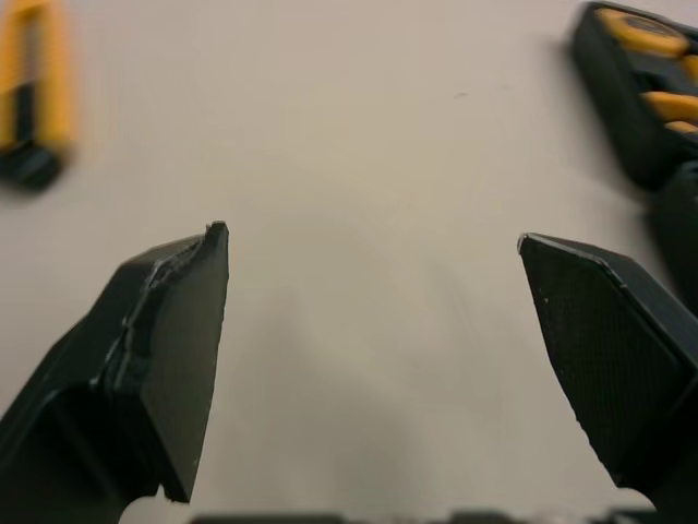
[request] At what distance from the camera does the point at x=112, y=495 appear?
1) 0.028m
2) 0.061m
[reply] 2
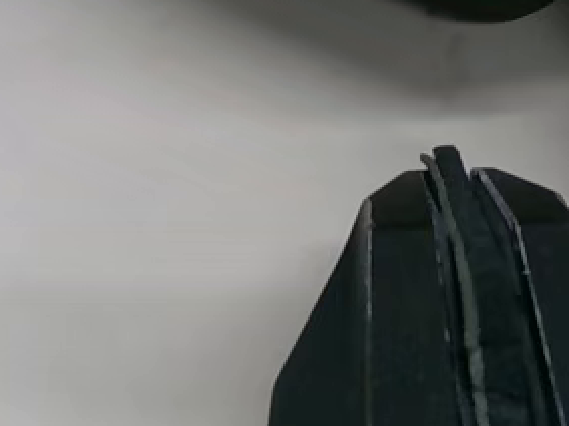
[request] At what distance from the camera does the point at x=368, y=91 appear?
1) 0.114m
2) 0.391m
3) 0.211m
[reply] 1
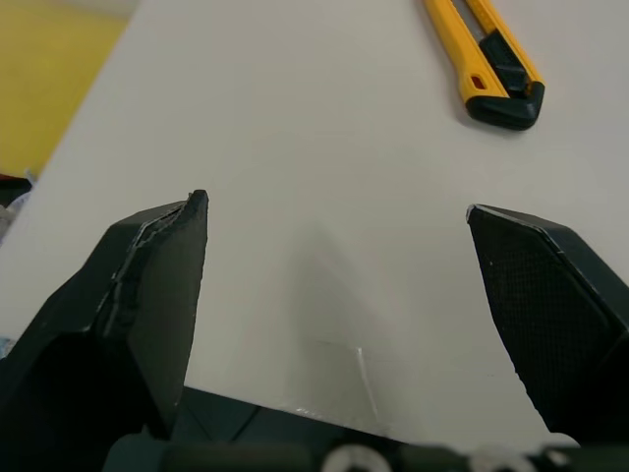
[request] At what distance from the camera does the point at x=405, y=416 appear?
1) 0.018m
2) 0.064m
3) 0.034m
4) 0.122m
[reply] 4
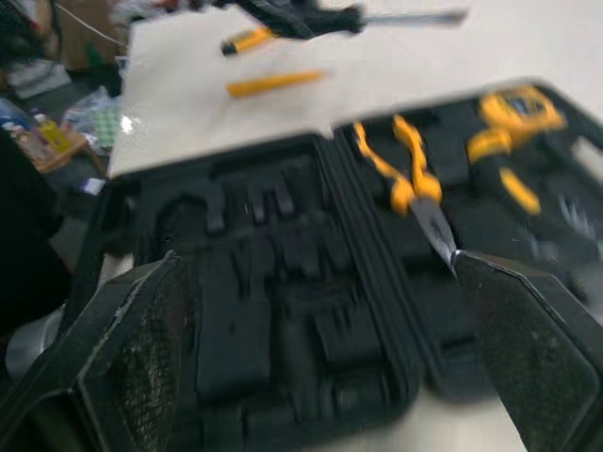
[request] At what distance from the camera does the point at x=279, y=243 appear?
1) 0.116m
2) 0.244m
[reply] 2
